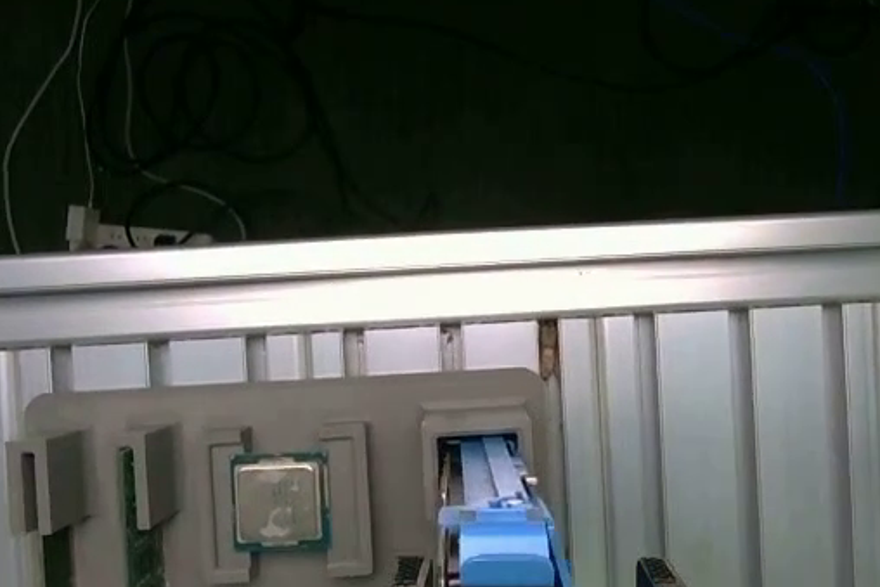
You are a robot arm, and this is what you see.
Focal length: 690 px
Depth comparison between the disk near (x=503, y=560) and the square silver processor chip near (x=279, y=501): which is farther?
square silver processor chip
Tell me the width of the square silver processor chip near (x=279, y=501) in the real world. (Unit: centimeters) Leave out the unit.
3.6
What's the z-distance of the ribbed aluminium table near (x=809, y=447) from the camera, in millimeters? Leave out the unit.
287
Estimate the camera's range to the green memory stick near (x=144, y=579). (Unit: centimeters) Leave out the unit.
25.5
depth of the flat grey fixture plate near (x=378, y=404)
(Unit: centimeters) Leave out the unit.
27.4
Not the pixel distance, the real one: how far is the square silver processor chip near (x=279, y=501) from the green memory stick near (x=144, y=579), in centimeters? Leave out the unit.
5.7
